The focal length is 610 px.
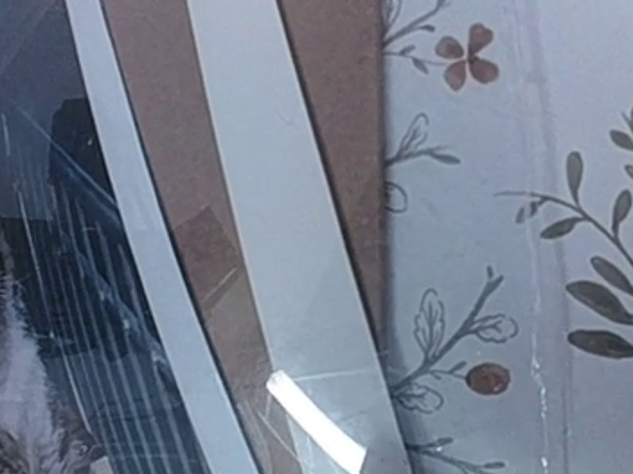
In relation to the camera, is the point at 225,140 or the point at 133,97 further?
the point at 133,97

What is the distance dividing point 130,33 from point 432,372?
0.12 m

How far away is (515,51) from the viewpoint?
9.6 centimetres

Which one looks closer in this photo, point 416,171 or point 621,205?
point 621,205

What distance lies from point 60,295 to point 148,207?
5.1 cm

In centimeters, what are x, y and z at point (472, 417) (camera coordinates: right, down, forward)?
(2.7, 3.1, 10.1)

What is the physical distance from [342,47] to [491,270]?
0.167 ft

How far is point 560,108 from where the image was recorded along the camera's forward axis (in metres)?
0.09

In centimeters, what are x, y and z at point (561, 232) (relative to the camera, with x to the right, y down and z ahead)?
(3.9, -0.1, 9.2)

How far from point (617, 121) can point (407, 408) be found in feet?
0.20

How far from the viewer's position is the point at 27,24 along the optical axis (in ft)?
0.63

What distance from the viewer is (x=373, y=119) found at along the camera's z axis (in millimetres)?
110

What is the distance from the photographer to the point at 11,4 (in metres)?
0.20

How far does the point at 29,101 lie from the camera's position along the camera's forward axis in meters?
0.19

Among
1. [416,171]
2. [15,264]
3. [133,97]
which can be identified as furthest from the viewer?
[15,264]

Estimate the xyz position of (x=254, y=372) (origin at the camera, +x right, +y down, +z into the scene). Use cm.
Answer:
(-1.3, 2.9, 12.8)

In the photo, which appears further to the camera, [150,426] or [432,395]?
[150,426]

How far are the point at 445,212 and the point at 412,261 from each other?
11 mm

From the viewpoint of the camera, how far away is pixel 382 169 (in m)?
0.11

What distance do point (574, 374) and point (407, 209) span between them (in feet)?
0.13

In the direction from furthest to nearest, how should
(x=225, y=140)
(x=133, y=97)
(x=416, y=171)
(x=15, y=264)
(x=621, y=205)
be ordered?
(x=15, y=264) > (x=133, y=97) > (x=225, y=140) > (x=416, y=171) > (x=621, y=205)

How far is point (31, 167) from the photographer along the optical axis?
187 mm

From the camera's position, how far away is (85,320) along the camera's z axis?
6.59 inches
